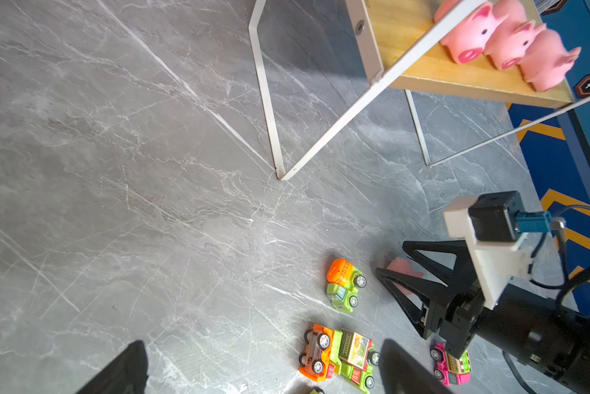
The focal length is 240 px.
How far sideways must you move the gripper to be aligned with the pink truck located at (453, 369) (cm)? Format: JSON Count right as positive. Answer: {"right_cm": 23.3}
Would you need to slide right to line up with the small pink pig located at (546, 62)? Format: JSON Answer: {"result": true}
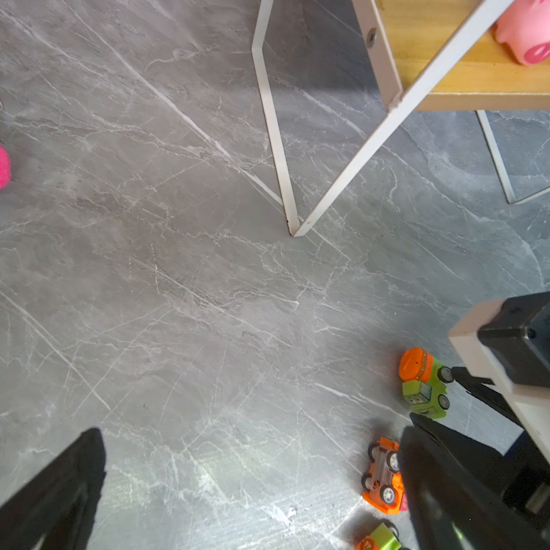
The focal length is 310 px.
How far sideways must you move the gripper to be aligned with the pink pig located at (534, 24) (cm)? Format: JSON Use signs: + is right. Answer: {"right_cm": 13.6}
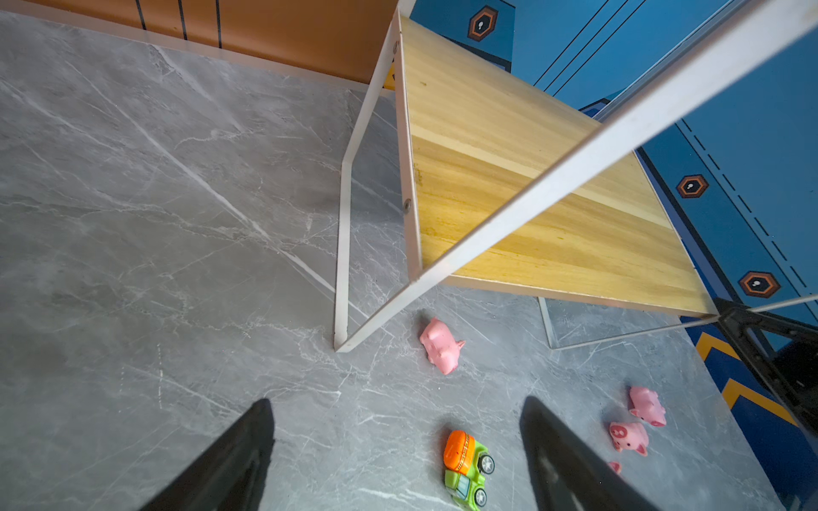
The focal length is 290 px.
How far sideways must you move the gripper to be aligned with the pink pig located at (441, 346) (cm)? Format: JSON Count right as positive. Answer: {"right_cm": 3.9}
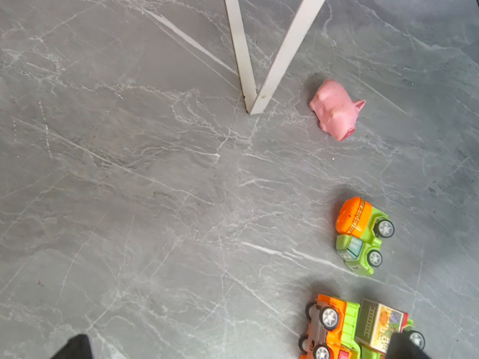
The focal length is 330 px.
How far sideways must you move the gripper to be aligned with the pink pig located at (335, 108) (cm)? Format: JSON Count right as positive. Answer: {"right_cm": 7.4}
